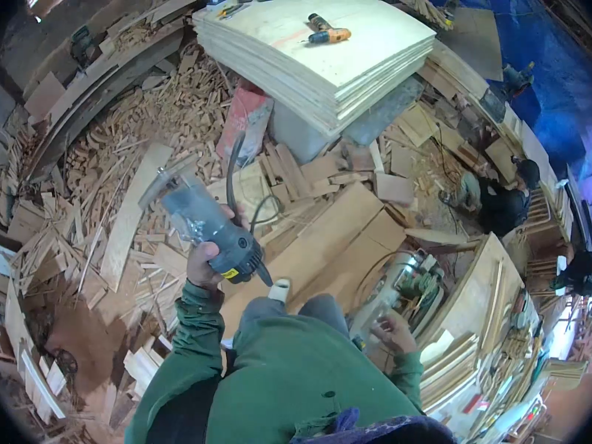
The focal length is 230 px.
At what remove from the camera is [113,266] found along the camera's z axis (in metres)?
1.400

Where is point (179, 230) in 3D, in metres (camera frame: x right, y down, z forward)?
(-0.156, 0.012, 0.279)

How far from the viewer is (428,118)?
5.682 ft

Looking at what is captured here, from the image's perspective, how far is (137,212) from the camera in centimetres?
147.2

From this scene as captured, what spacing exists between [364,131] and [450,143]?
1.503 m

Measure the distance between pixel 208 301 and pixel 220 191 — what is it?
3.643 feet

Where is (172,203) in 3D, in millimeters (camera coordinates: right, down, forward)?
(-175, -24, 289)

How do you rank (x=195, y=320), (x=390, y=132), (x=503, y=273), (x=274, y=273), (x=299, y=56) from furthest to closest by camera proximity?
1. (x=390, y=132)
2. (x=274, y=273)
3. (x=503, y=273)
4. (x=299, y=56)
5. (x=195, y=320)

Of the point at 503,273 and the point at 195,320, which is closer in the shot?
the point at 195,320

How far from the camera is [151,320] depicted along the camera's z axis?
1.377m

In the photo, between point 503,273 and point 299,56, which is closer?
point 299,56

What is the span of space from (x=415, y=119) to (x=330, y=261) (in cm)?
151.0

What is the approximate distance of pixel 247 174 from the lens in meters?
1.528

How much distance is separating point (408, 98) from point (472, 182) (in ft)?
3.106

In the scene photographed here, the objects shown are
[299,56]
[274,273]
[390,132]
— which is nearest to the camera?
[299,56]

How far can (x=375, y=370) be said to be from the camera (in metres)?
0.290

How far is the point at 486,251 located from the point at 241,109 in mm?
1588

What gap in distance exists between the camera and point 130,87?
4.770 ft

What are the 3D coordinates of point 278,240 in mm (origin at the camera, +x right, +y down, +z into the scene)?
(-114, 122, 1476)

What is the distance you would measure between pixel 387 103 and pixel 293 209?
0.901 m

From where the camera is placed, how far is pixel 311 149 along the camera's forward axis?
1.418 meters

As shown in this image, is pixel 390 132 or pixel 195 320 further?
pixel 390 132

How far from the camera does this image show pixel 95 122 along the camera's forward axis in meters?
1.493
